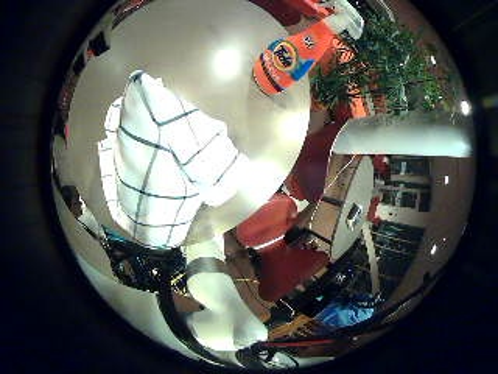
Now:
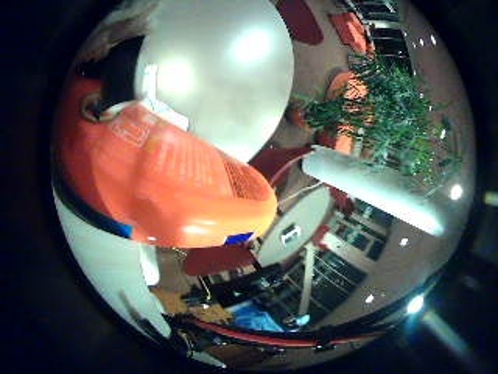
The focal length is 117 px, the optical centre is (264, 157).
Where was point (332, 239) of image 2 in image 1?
[382, 209]
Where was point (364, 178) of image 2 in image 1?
[394, 131]
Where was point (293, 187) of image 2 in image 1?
[330, 174]
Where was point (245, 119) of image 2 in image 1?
[281, 106]
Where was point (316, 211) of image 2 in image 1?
[367, 184]
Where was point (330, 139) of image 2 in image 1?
[346, 109]
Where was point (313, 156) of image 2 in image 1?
[340, 133]
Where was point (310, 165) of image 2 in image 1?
[338, 143]
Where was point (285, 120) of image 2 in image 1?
hidden
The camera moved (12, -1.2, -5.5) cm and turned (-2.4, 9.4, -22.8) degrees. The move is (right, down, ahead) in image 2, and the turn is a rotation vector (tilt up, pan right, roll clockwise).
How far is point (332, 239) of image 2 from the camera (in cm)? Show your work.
Same point in image 1: (382, 209)
Lens distortion: too large to triangulate
Estimated depth ~ 372.6 cm
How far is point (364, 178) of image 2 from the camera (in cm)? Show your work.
Same point in image 1: (394, 131)
Lens distortion: too large to triangulate
Estimated depth ~ 106.1 cm
